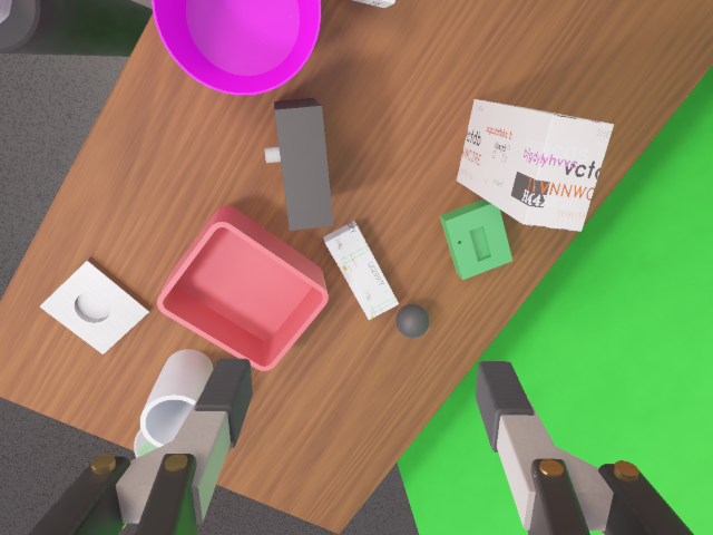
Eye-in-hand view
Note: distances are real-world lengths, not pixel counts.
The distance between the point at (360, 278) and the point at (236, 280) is 5.4 in.
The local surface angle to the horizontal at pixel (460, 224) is 0 deg.
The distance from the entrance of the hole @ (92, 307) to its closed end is 0.4 in.
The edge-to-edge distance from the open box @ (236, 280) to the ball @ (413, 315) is 3.7 in.
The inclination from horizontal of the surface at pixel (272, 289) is 0 deg.
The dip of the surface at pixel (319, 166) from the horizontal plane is 0 deg.
